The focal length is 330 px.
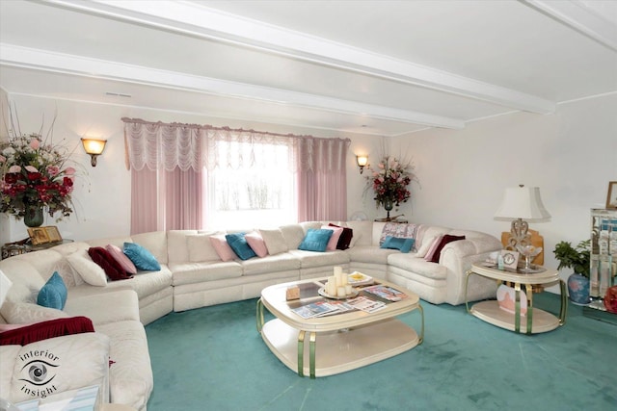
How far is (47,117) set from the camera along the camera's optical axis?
3.94 meters

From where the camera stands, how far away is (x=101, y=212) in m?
4.26

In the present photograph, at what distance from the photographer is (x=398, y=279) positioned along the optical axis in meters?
4.39

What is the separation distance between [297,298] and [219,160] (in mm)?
2797

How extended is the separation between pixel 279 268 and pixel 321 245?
825 mm

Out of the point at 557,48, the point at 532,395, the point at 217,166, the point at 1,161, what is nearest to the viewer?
the point at 532,395

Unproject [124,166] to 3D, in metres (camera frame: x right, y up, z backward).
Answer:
(-2.47, 0.52, -4.37)

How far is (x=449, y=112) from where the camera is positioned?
4691mm

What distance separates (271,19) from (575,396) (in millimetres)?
3224

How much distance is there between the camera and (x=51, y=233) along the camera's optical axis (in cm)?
371

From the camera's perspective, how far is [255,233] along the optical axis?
15.1 ft

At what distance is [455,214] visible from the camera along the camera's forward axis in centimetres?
545

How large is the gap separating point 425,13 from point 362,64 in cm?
65

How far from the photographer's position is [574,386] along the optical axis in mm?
2266

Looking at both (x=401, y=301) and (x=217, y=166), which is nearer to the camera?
(x=401, y=301)

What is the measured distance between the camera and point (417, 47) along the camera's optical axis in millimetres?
2607

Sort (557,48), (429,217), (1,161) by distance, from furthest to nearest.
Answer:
(429,217) → (1,161) → (557,48)

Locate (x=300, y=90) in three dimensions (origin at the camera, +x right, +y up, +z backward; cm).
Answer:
(-9, 130, -370)

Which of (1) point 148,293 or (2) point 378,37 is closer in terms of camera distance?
(2) point 378,37

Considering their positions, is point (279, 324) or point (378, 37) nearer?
point (378, 37)

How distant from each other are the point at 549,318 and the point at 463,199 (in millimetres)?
2350

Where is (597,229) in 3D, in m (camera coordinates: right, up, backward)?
(3.14, -0.26, -3.54)

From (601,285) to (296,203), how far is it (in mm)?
4069
